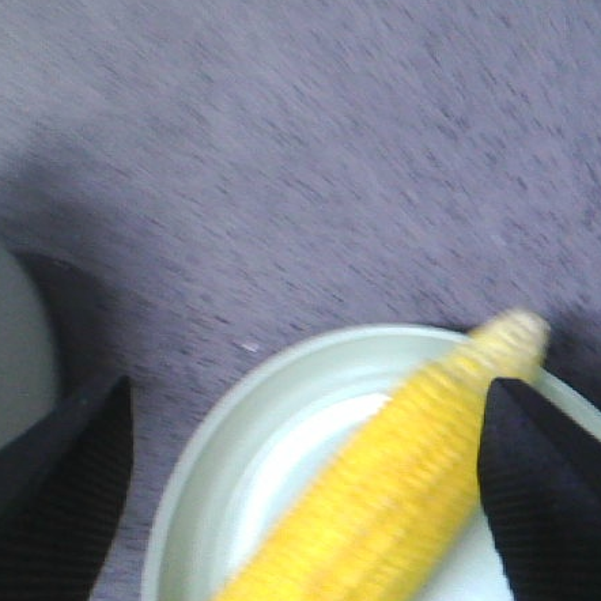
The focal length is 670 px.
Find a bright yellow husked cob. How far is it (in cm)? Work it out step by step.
Pixel: (367, 533)
Edges: (349, 439), (457, 530)
Size in pixels = √((457 - 349)² + (530 - 439)²) = 141 px
Actual size ≈ 4.2 cm
Depth = focal length × actual size / size in pixels = 670 × 4.2 / 141 = 20.0 cm
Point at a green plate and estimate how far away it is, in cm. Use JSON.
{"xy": [276, 427], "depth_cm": 27.5}
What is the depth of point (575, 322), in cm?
24.9
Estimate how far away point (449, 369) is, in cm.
21.9
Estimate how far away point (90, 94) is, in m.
0.407
